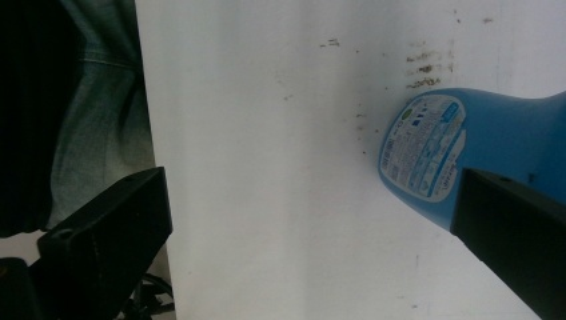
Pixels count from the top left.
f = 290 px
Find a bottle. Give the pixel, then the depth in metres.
column 481, row 134, 0.143 metres
